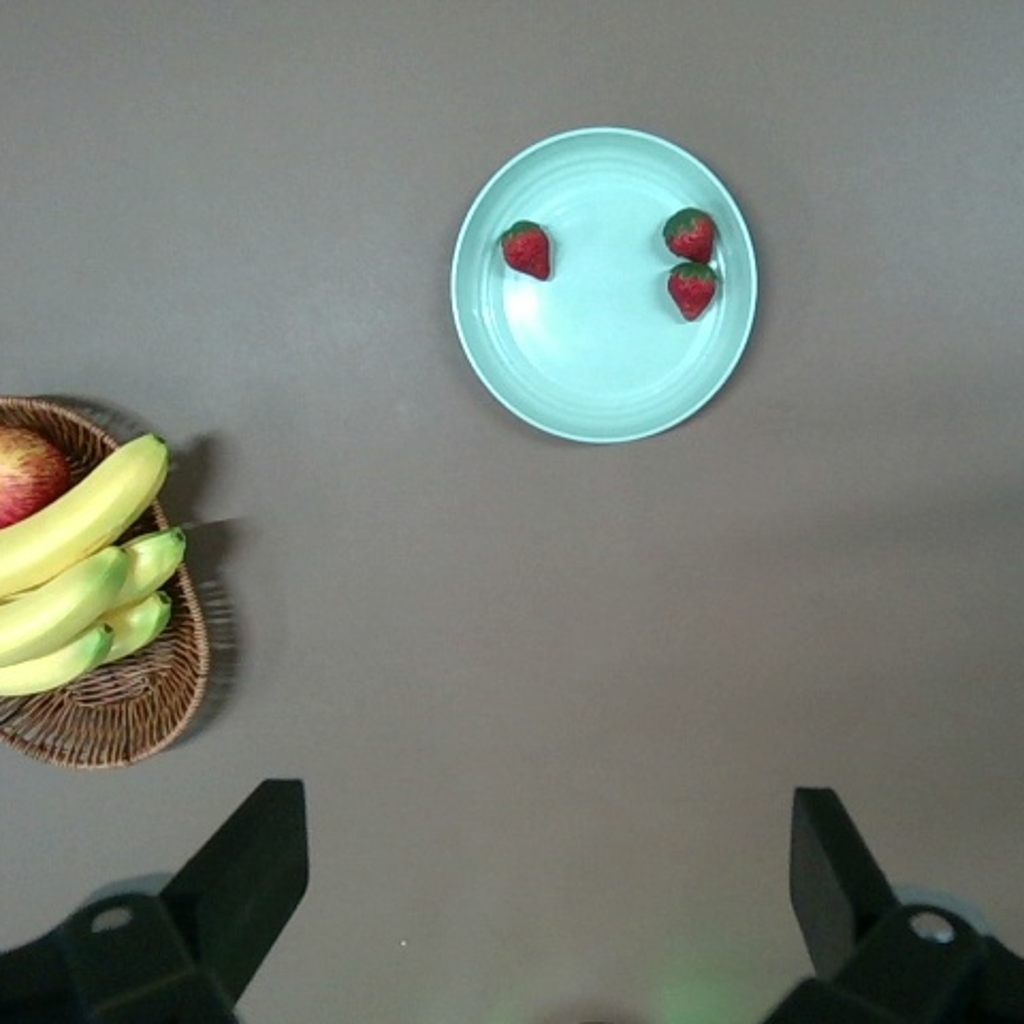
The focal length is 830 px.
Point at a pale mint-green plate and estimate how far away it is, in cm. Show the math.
Pixel: (587, 353)
Opposite edges: (604, 129), (604, 442)
Size in the image = 442 - 129 = 313 px
Actual size ≈ 20.0 cm
Depth = focal length × actual size / size in the image = 830 × 20.0 / 313 = 53.0 cm
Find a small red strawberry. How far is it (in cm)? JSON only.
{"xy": [525, 250], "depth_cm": 52.7}
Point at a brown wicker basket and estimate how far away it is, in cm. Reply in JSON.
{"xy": [133, 705], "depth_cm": 62.3}
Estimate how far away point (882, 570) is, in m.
0.59
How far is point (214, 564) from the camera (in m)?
0.61
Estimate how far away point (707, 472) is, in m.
0.58
